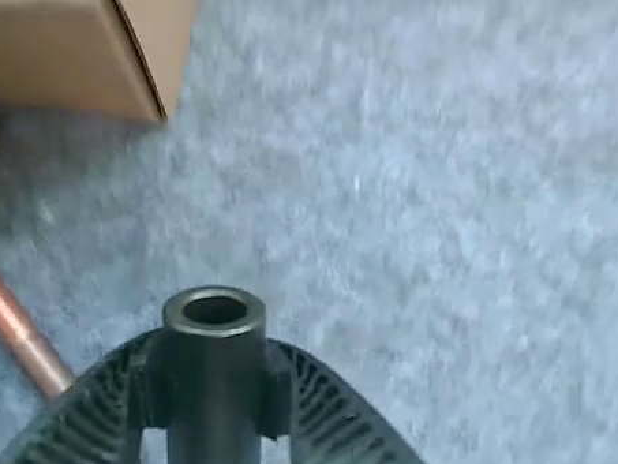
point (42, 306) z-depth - 6.7 inches.
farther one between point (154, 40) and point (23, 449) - Point (154, 40).
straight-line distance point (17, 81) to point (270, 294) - 3.5 inches.
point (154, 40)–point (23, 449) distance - 4.1 inches.
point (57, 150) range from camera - 7.1 inches.
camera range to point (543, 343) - 6.7 inches.
